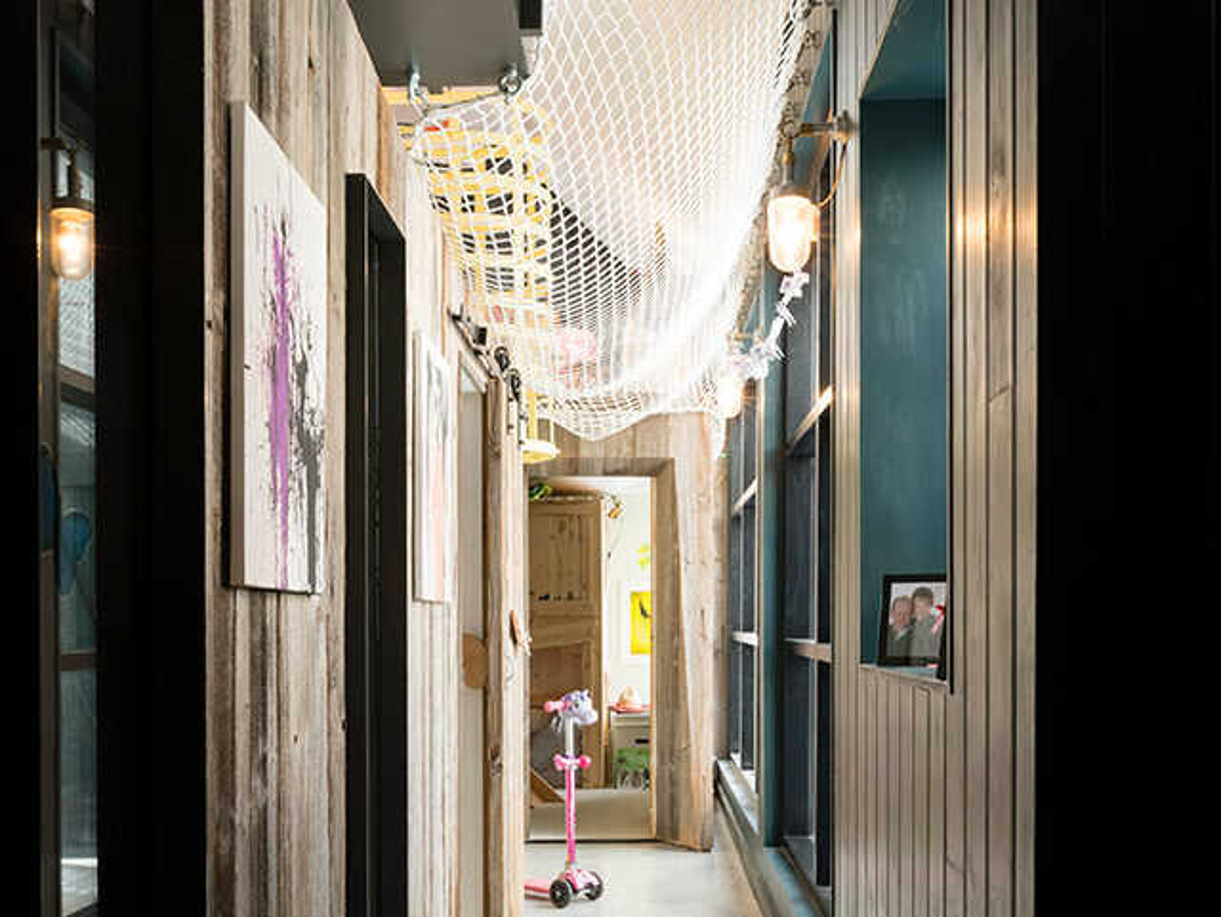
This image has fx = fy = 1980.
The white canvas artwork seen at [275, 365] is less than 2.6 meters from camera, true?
No
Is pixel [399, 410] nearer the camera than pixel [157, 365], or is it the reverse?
Pixel [157, 365]
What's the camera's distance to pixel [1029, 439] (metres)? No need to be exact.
3.8 meters
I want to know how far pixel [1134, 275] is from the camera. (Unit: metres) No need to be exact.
3.7 meters
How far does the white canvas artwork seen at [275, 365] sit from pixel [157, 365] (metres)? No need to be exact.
0.3 meters
